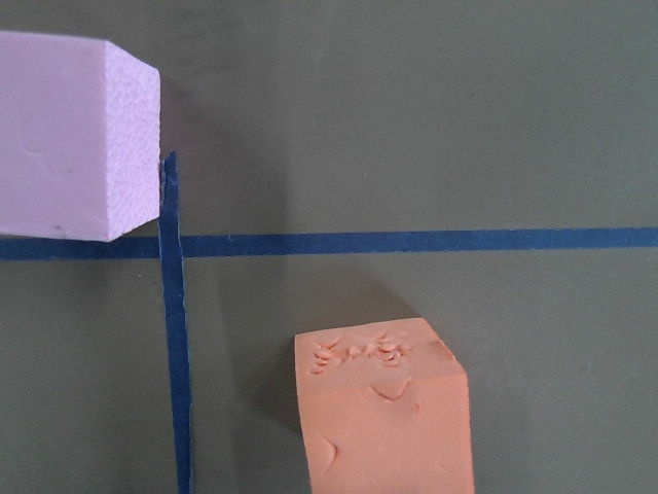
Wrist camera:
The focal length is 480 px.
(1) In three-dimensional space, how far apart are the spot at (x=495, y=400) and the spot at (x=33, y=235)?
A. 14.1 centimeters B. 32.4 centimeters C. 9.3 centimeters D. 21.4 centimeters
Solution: D.
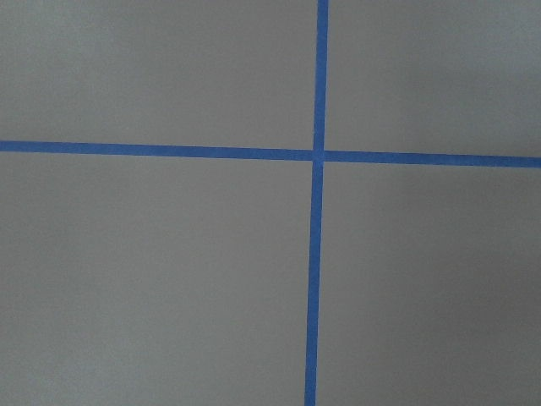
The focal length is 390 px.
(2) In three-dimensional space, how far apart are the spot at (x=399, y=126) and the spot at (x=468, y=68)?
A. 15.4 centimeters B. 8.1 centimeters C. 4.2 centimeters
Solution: B.
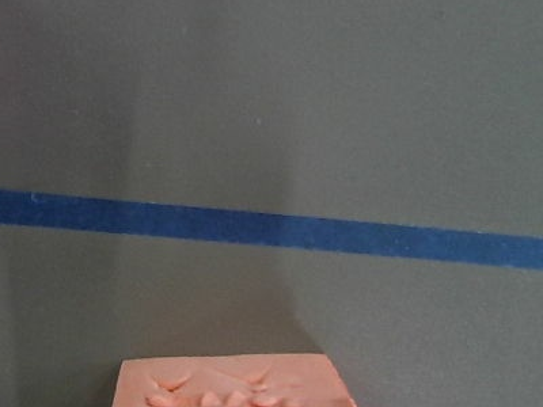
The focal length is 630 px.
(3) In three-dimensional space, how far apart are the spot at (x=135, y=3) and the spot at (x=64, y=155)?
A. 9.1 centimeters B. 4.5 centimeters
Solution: B.
